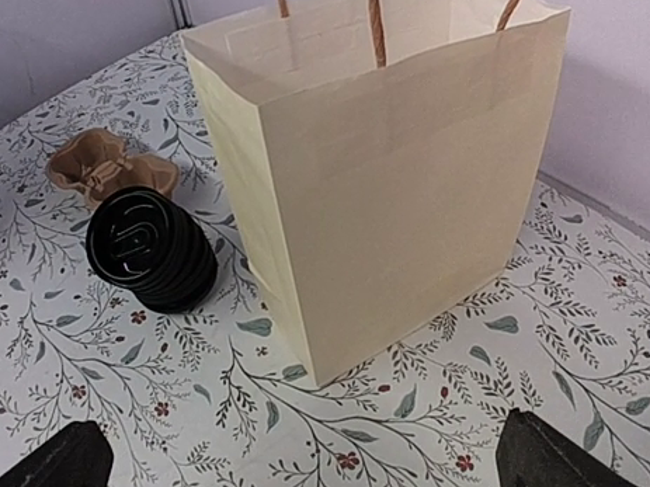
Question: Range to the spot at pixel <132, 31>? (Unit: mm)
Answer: Its depth is about 878 mm.

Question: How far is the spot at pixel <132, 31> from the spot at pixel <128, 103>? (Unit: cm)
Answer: Looks like 28.1 cm.

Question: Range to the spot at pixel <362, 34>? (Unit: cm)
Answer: Maybe 31.1 cm.

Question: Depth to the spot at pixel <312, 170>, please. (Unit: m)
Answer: It's about 0.222 m away.

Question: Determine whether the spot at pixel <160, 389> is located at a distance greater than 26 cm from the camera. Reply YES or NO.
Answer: YES

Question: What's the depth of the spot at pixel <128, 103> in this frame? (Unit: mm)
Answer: 715 mm.

